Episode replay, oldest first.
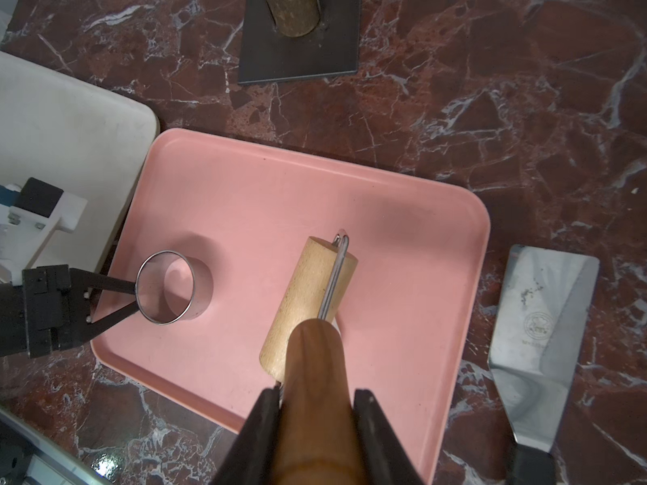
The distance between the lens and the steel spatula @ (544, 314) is twenty-three centimetres.
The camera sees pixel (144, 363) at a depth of thirty centimetres.
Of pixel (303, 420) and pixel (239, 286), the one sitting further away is pixel (239, 286).
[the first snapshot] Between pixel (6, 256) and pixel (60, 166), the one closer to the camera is pixel (6, 256).
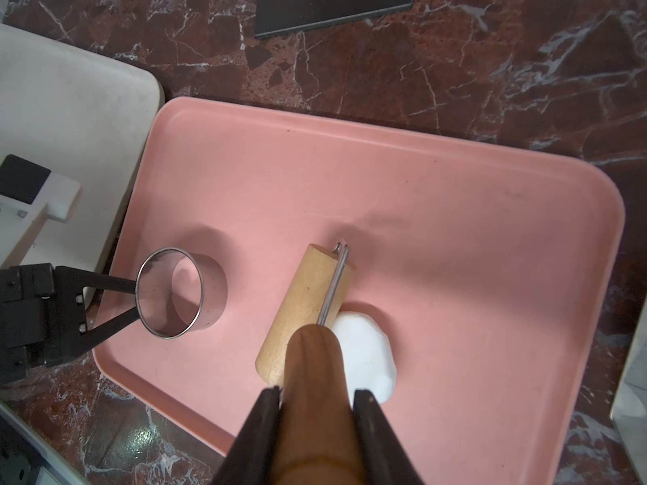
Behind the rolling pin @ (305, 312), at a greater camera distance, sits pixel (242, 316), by six centimetres.
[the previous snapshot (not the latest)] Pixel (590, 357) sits twenty-three centimetres from the camera.
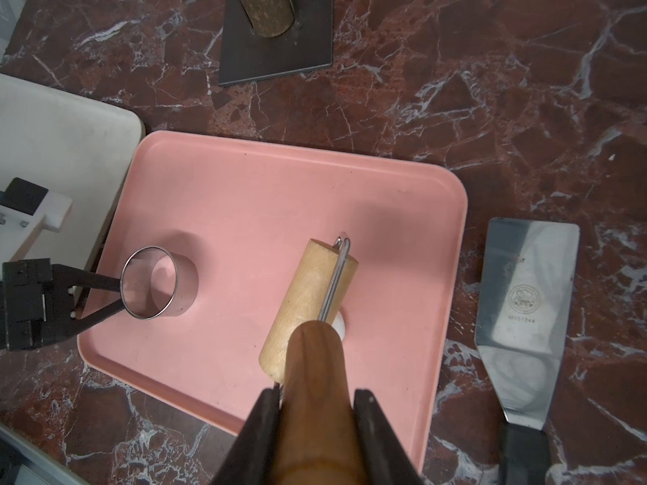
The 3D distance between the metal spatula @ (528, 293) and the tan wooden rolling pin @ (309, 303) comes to eighteen centimetres.
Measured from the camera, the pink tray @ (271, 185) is thirty centimetres away.
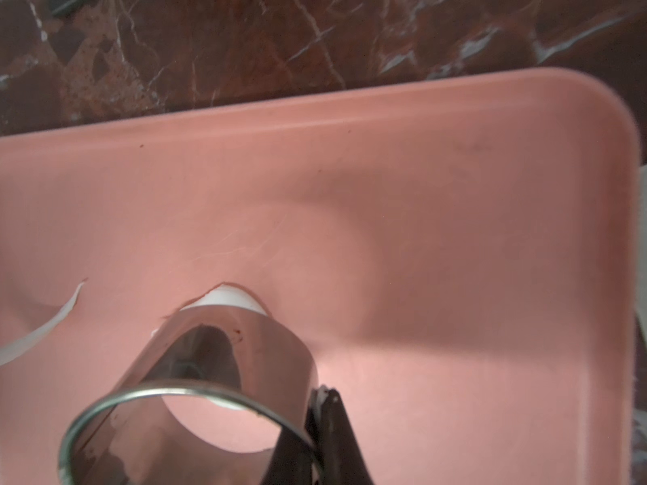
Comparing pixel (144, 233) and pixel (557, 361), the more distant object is pixel (144, 233).
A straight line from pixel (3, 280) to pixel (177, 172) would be sixteen centimetres long.
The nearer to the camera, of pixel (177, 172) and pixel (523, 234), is pixel (523, 234).
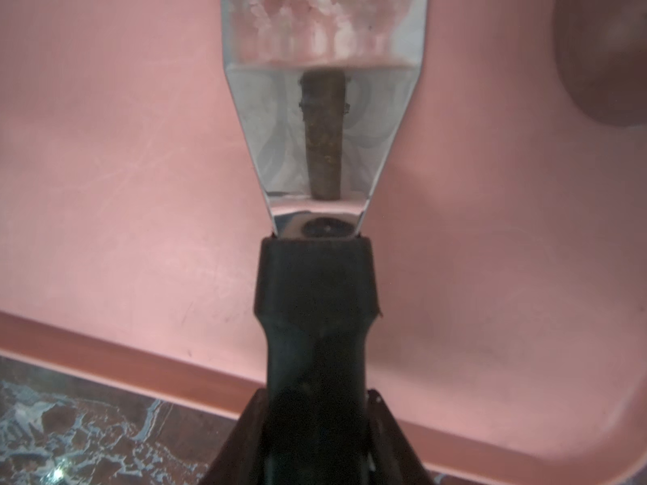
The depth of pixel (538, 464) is thirteen centimetres.
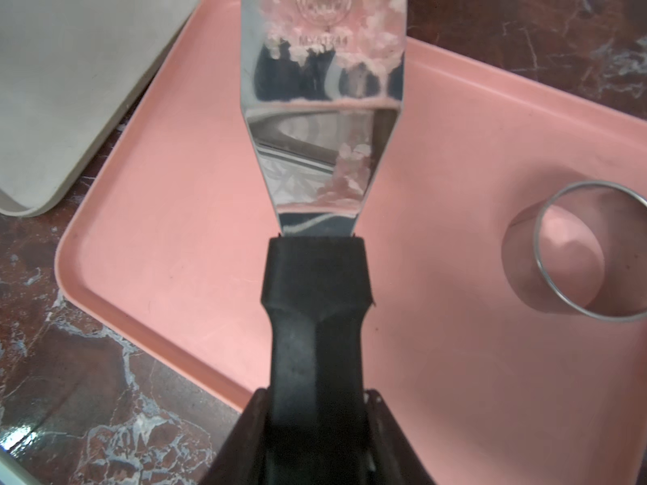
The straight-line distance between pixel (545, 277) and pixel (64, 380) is thirty-two centimetres.
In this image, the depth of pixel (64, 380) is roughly nineteen centimetres.
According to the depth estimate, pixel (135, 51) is twenty-three centimetres from the camera.
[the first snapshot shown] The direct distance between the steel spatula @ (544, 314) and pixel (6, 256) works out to forty-six centimetres.
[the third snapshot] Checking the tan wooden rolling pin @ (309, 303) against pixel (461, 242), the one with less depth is the tan wooden rolling pin @ (309, 303).
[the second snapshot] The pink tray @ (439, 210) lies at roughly twenty centimetres from the camera.
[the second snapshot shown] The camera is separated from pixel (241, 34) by twenty-seven centimetres.
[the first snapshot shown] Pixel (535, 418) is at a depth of twenty-two centimetres.
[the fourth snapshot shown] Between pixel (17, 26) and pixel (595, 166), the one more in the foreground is pixel (595, 166).
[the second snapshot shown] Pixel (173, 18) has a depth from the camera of thirty centimetres.
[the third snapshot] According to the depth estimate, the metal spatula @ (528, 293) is twenty-three centimetres from the camera.
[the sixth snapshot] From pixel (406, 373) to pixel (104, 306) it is twenty-one centimetres.
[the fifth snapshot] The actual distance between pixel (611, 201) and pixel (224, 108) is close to fourteen centimetres.
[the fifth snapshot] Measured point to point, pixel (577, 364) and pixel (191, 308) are sixteen centimetres apart.
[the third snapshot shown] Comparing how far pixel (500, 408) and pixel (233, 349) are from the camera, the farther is pixel (233, 349).
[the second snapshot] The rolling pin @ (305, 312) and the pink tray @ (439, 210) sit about twelve centimetres from each other.
